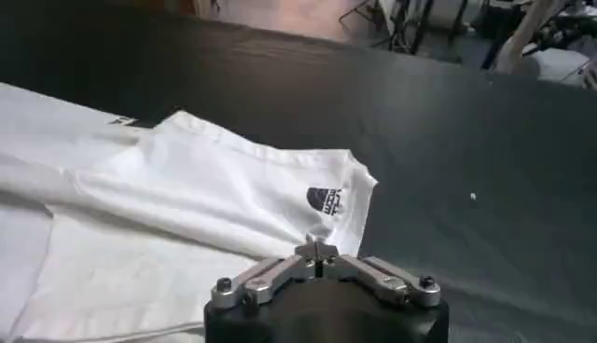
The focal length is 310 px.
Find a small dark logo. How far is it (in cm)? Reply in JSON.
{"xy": [322, 197], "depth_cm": 26.3}
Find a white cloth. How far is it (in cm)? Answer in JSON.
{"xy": [183, 200], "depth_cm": 24.5}
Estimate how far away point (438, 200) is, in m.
0.284
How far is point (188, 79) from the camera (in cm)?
41.0
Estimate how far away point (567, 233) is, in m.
0.267
